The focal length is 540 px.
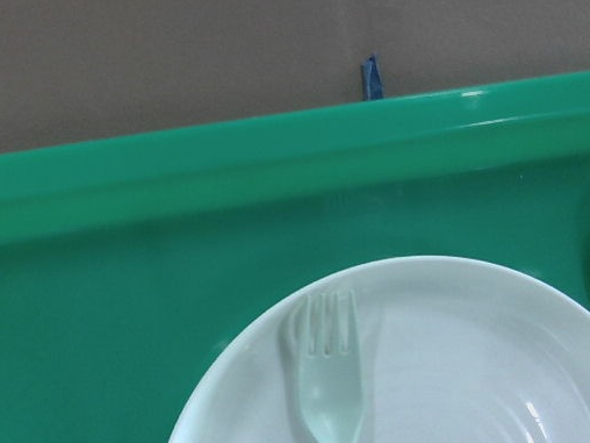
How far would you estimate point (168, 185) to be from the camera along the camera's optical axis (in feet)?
0.59

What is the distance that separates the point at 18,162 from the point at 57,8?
0.227 feet

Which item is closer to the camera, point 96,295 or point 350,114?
point 350,114

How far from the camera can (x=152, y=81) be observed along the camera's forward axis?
19.7cm

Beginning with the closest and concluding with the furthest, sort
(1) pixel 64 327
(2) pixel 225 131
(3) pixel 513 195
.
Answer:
(2) pixel 225 131, (1) pixel 64 327, (3) pixel 513 195

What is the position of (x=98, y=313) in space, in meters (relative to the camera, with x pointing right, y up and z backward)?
(-0.069, -0.032, -0.186)

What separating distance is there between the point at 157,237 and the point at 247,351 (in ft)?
0.17

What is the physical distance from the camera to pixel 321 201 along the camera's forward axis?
0.20 metres

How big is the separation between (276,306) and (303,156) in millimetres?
50

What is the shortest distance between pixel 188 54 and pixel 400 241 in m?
0.10

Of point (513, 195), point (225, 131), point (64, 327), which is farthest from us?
point (513, 195)

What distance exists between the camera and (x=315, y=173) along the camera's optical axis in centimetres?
18.8

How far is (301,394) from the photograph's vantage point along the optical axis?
0.18 metres

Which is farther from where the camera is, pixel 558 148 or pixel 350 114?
pixel 558 148

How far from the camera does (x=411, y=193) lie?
0.20 metres

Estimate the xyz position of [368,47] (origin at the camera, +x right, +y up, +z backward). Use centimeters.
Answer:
(2.8, 6.5, -20.6)

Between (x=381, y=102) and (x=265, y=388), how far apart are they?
10.1 cm

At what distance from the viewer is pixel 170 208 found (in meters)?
0.19

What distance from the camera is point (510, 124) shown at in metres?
0.18

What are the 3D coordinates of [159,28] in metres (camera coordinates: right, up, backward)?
(-0.049, 0.070, -0.198)

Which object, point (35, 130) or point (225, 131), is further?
point (35, 130)

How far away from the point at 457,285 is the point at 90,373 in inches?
5.13

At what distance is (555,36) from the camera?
215 mm
